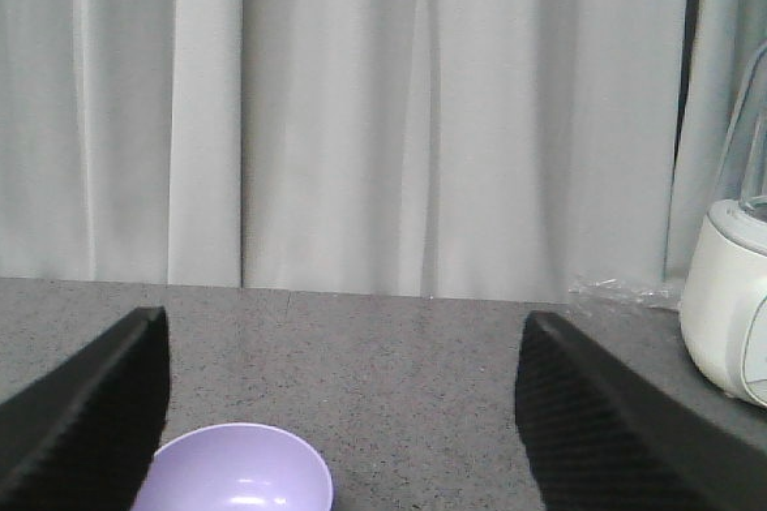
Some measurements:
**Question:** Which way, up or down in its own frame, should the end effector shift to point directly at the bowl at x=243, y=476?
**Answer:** Down

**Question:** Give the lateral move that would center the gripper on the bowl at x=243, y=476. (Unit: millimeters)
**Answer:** Left: 76 millimeters

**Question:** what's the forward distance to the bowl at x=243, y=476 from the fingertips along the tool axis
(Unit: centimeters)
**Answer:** 27.7 centimeters

